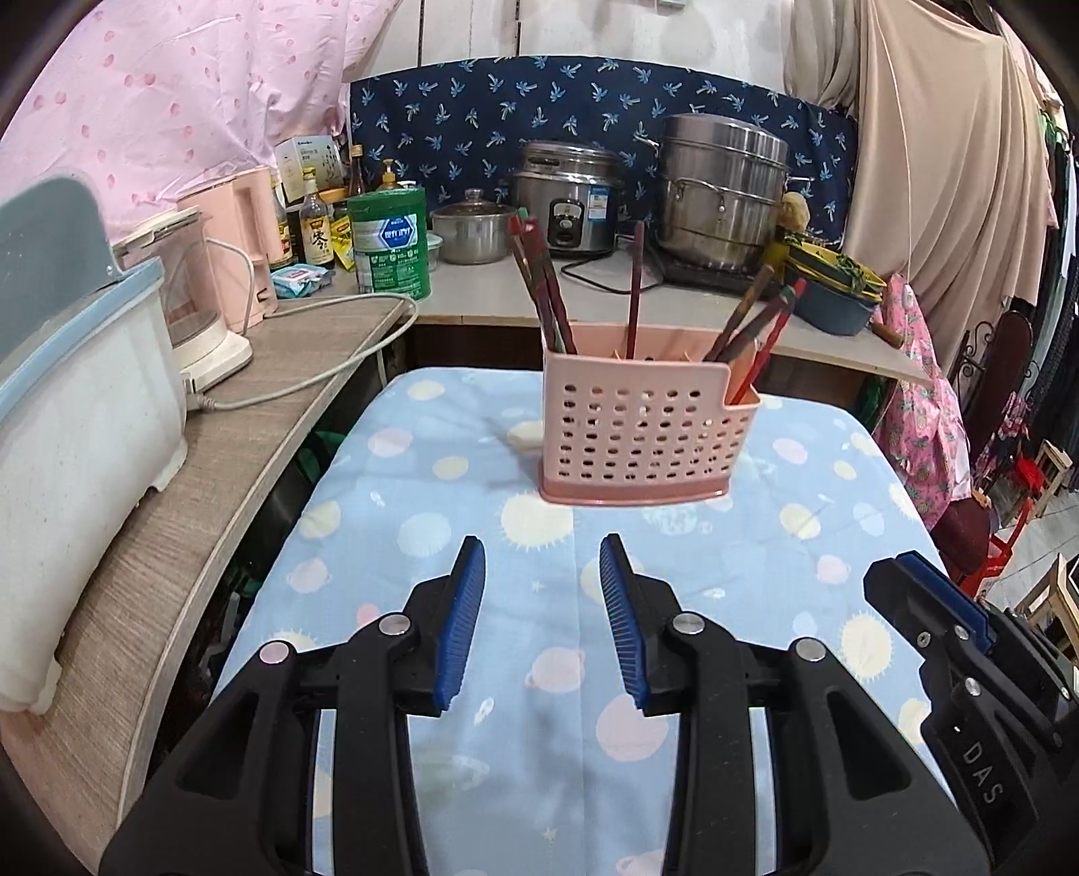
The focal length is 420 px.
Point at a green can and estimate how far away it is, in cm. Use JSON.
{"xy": [388, 220], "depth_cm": 52.5}
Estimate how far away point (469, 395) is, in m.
0.500
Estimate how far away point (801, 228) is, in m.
0.753
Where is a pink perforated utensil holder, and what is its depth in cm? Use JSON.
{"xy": [631, 433], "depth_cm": 31.9}
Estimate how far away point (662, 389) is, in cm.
29.2
